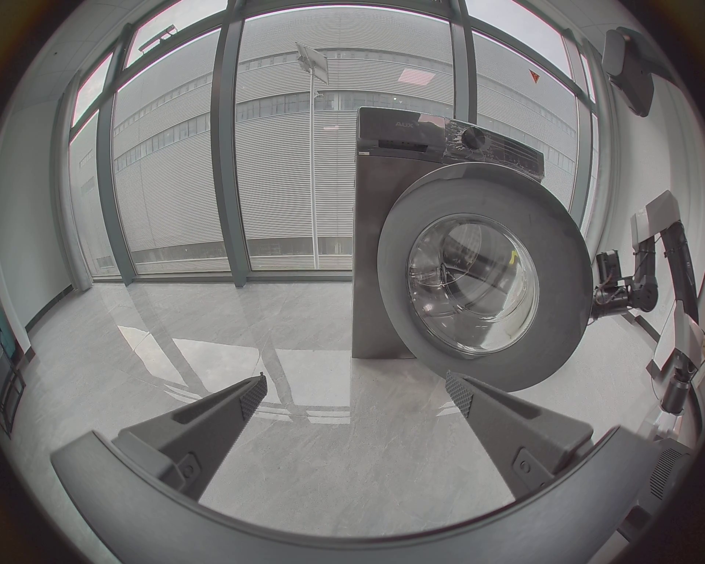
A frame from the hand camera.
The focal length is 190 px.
**Work out how far the surface at (419, 125) is from the camera's viewpoint. [cm] Roughly is fine. Return JSON.**
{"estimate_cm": 36}

**depth of the surface at (192, 285)
[cm] Roughly is fine. Return JSON.**
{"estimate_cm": 126}

**Which is more close to camera, the surface at (365, 371) or the surface at (432, 126)? Return JSON.**
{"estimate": "surface at (432, 126)"}

**what is distance of the surface at (238, 192) to the camera
[cm] Roughly is fine. Return JSON.**
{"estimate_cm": 109}

